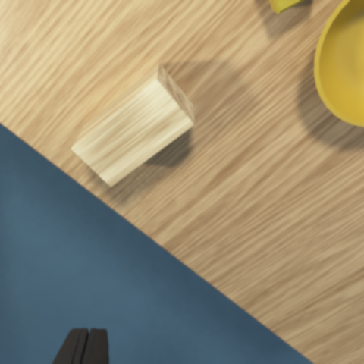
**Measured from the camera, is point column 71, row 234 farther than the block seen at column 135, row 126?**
Yes

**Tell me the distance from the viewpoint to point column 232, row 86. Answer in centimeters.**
28.0 centimeters

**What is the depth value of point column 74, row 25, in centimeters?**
25.9 centimeters

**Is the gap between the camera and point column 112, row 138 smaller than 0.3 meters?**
Yes

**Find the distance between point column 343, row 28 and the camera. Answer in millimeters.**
256 millimeters

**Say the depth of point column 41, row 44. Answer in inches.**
10.4 inches

